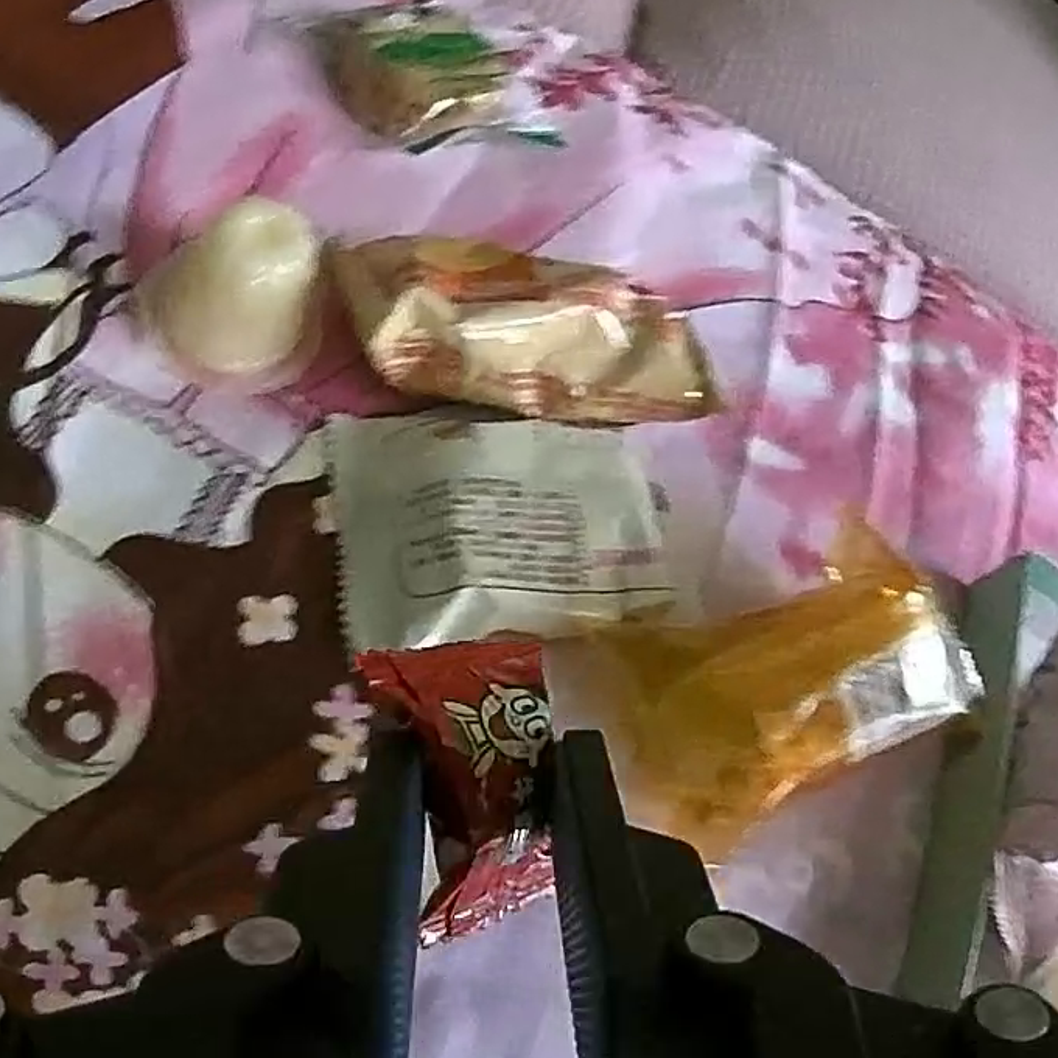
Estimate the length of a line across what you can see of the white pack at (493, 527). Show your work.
Real span ≈ 7.9 cm
Edges: (339, 539), (665, 515)
Span in pixels = √((665 − 339)² + (539 − 515)²) = 327 px
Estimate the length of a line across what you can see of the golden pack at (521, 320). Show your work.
Real span ≈ 4.0 cm
Edges: (506, 414), (533, 254)
Span in pixels = √((533 − 506)² + (414 − 254)²) = 162 px
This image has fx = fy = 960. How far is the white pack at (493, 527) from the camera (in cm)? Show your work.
Distance from the camera = focal length × real span ÷ span in pixels = 960 × 7.9 ÷ 327 = 23.2 cm
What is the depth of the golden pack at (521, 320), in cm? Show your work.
Distance from the camera = focal length × real span ÷ span in pixels = 960 × 4.0 ÷ 162 = 23.7 cm
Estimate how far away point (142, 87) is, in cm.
24.2
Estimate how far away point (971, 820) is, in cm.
22.2
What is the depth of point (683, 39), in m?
0.42
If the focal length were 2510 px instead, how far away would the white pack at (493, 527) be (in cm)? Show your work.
Distance from the camera = focal length × real span ÷ span in pixels = 2510 × 7.9 ÷ 327 = 60.6 cm
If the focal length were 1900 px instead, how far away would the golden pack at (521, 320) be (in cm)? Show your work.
Distance from the camera = focal length × real span ÷ span in pixels = 1900 × 4.0 ÷ 162 = 46.9 cm
